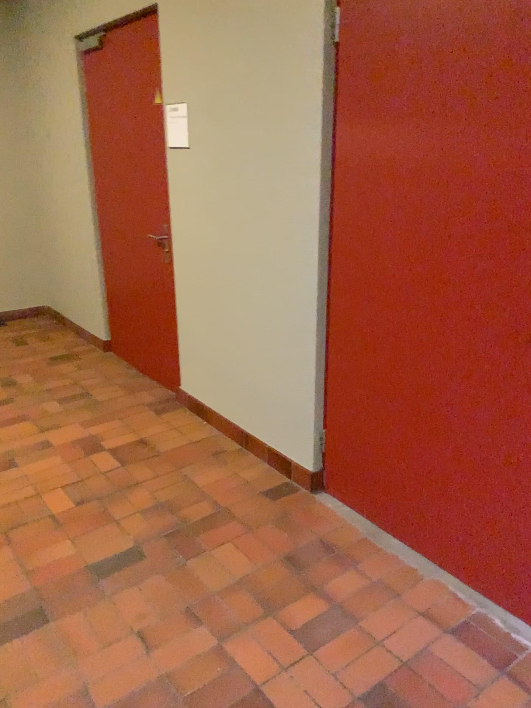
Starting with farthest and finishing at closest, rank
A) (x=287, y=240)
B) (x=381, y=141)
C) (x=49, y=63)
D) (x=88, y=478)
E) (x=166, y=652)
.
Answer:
(x=49, y=63)
(x=88, y=478)
(x=287, y=240)
(x=381, y=141)
(x=166, y=652)

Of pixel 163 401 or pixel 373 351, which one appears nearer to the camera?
pixel 373 351

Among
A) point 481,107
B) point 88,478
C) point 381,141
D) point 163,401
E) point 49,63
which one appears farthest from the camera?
point 49,63

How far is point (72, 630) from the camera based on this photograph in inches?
75.3

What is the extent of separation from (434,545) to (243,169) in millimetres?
1791

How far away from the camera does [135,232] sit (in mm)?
3842

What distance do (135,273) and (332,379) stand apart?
1956mm

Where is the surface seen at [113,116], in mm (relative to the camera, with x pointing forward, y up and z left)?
(3818, 1495, 981)

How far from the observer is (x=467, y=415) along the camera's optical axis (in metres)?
1.97

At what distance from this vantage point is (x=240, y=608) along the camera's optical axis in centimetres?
201

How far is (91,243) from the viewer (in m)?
4.61

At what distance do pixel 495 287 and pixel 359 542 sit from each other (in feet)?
3.80

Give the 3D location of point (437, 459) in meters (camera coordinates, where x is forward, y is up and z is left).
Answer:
(2.12, -0.41, -0.62)

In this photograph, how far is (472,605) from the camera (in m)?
2.01

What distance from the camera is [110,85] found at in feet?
12.4

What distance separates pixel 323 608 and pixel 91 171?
354 centimetres

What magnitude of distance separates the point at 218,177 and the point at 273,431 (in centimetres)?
128

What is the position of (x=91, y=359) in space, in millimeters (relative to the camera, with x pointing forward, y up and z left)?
(4398, -100, 1296)

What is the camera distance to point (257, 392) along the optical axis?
9.73 ft

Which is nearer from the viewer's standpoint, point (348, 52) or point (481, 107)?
point (481, 107)

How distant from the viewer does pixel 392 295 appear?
7.02ft

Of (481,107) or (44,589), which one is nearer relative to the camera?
(481,107)

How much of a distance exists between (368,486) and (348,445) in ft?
0.62
